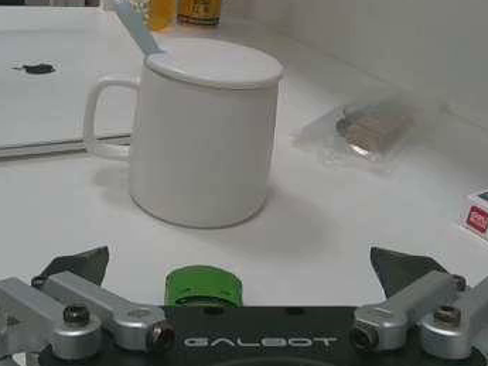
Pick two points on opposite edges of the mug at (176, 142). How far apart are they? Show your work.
Actual span ≈ 11.4 cm
Opposite edges: (167, 220), (190, 38)
Span in the image = √((190 - 167)² + (220 - 38)²) = 183 px
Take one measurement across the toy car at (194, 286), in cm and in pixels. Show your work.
Actual span ≈ 3.5 cm
Opposite edges: (166, 286), (242, 286)
Span in the image = 242 - 166 = 76 px
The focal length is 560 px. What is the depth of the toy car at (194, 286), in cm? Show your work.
Depth = focal length × actual span / span in the image = 560 × 3.5 / 76 = 25.8 cm
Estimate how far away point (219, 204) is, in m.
0.330
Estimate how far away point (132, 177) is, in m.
0.347
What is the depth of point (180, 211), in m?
0.329
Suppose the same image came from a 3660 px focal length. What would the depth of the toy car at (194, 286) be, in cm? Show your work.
Depth = focal length × actual span / span in the image = 3660 × 3.5 / 76 = 168.6 cm
